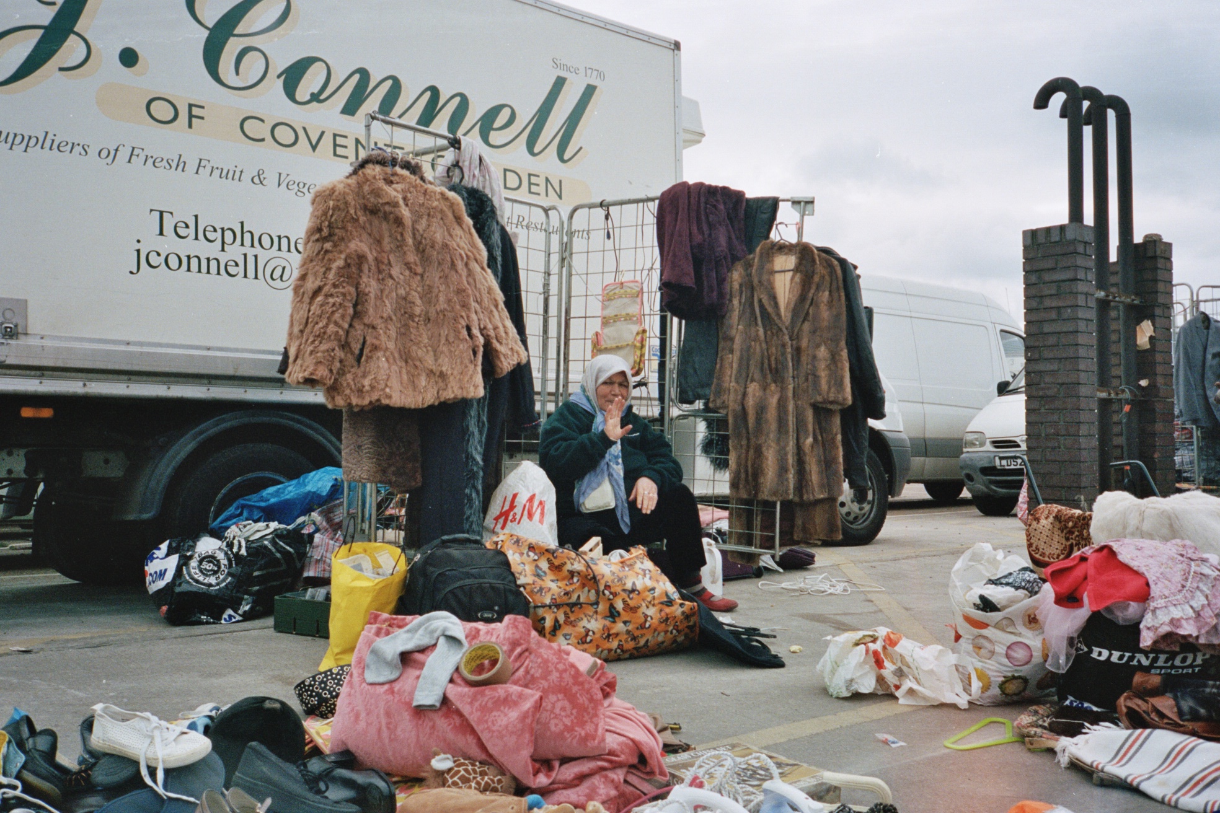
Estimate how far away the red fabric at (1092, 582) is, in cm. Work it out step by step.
Edges: (1054, 597), (1147, 579)
Actual span ≈ 30.2 cm
Span in the image = √((1147 − 1054)² + (597 − 579)²) = 95 px
Focal length ≈ 970 px
Depth = focal length × actual span ÷ span in the image = 970 × 30.2 ÷ 95 = 308.4 cm
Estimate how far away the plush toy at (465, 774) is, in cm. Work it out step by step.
Edges: (427, 767), (514, 792)
Actual span ≈ 22.1 cm
Span in the image = √((514 − 427)² + (792 − 767)²) = 91 px
Depth = focal length × actual span ÷ span in the image = 970 × 22.1 ÷ 91 = 235.6 cm
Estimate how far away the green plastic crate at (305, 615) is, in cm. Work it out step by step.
Edges: (273, 611), (329, 611)
Actual span ≈ 26.0 cm
Span in the image = 329 − 273 = 56 px
Depth = focal length × actual span ÷ span in the image = 970 × 26.0 ÷ 56 = 450.4 cm
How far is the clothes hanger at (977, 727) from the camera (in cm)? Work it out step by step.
Edges: (944, 741), (1013, 729)
Actual span ≈ 22.6 cm
Span in the image = √((1013 − 944)² + (741 − 729)²) = 70 px
Depth = focal length × actual span ÷ span in the image = 970 × 22.6 ÷ 70 = 313.2 cm
